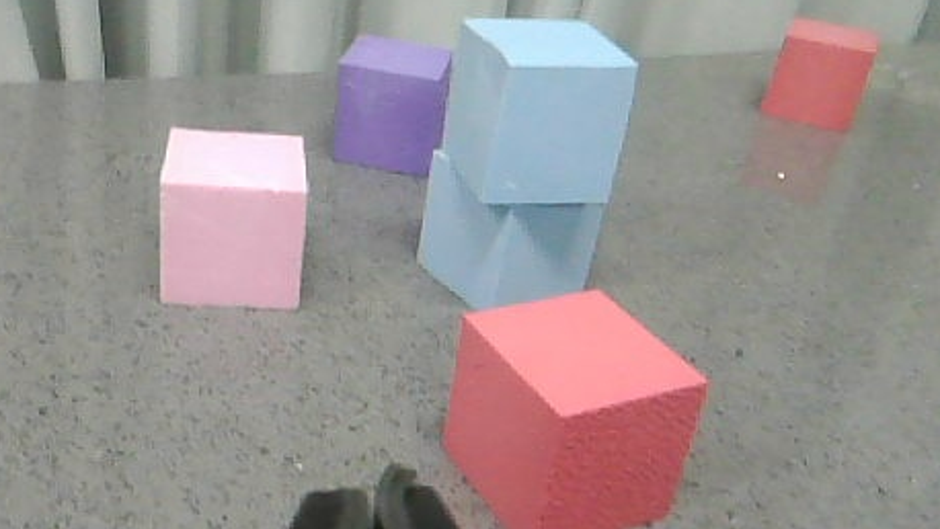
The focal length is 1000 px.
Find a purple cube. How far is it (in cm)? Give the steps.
Pixel: (393, 78)
Edge pixels: (382, 168), (398, 40)
Size in pixels = √((398 − 382)² + (168 − 40)²) = 129 px
True size ≈ 7.8 cm
Depth = focal length × true size / size in pixels = 1000 × 7.8 / 129 = 60.5 cm
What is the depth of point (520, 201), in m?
0.433
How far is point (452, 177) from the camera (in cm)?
46.7
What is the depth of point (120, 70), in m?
0.712
